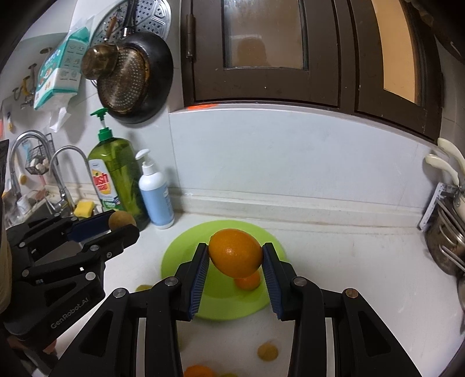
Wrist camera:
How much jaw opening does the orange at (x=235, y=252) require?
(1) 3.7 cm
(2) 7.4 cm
(1)
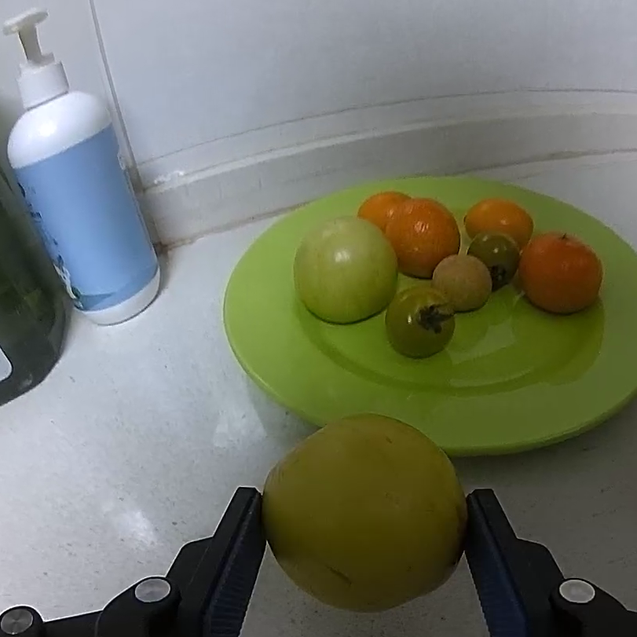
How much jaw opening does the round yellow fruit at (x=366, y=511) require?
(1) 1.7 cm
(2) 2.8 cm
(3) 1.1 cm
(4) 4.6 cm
(4)
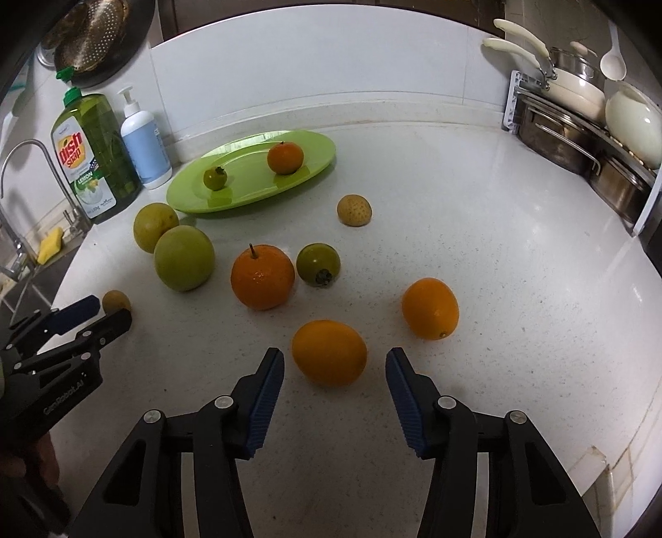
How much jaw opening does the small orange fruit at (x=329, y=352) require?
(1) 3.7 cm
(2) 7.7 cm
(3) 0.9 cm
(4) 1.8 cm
(1)
